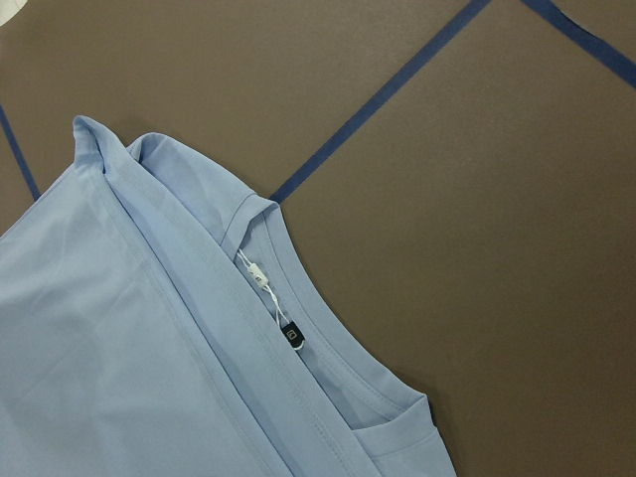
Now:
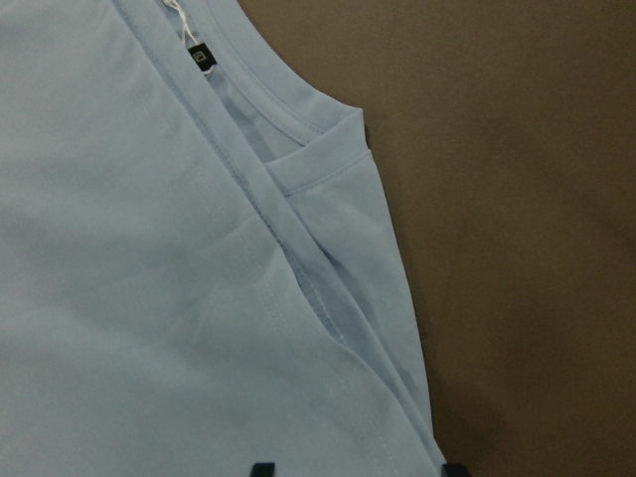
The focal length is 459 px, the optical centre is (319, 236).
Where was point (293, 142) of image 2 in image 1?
[374, 413]
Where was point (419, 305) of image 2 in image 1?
out of view
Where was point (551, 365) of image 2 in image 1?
out of view
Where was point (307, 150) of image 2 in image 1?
[387, 426]
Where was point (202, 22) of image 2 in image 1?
[290, 303]
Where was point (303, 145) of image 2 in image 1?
[383, 418]
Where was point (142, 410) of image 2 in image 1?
out of view
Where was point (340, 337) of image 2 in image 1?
out of view
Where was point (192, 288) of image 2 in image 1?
out of view
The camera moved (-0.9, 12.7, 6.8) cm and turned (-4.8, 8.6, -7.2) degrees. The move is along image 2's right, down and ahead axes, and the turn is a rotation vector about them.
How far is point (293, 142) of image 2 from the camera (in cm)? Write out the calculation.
In image 1: (374, 413)
Lens distortion: small
With the camera's turn undone = (374, 413) rotated by (4.8, -8.6, 7.2) degrees = (285, 371)
Parallax in y = 371 − 142 = 229 px
Pixels from centre = 371 − 236 = 135 px
Depth = (focal length × move down − pixels from centre × move ahead) ÷ parallax = (459 × 12.7 − 135 × 6.8) ÷ 229 = (5829.3 − 918) ÷ 229 = 4911.3 ÷ 229 = 21.4 cm
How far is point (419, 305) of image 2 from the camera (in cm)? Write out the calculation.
In image 1: out of view, so can't triangulate
Depth ≈ 18.8 cm
